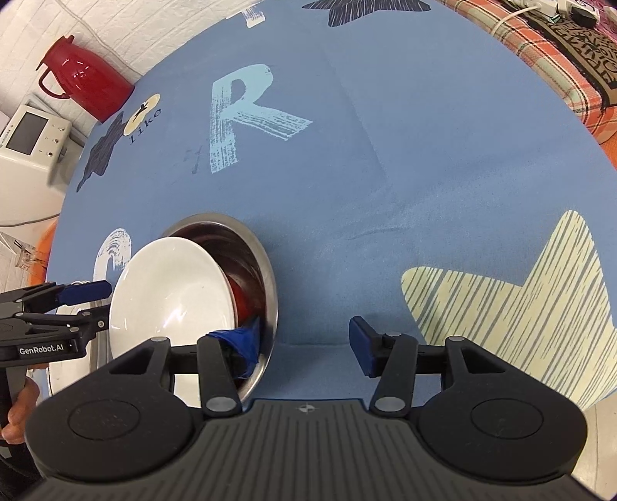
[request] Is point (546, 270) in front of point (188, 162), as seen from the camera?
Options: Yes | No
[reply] Yes
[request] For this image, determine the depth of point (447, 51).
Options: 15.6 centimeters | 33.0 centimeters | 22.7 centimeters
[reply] 22.7 centimeters
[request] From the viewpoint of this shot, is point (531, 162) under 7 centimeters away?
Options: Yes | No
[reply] No
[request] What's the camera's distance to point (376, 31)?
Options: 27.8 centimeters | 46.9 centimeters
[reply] 27.8 centimeters
